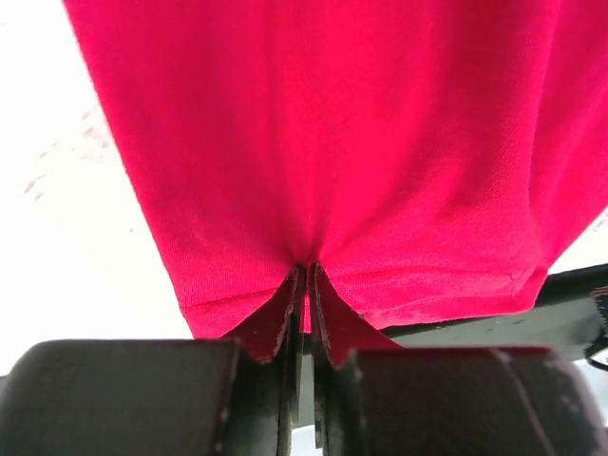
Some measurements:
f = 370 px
Judging from the image, how far is the spot at pixel (81, 60) from the spot at pixel (28, 314) in cm? No need to be exact. Leave out the unit. 11
Work out which of the spot at pixel (28, 175) and the spot at pixel (500, 261) is closer to the camera. spot at pixel (28, 175)
The spot at pixel (377, 312) and the spot at pixel (519, 102): distance in cm? No need to be exact. Leave out the unit. 11
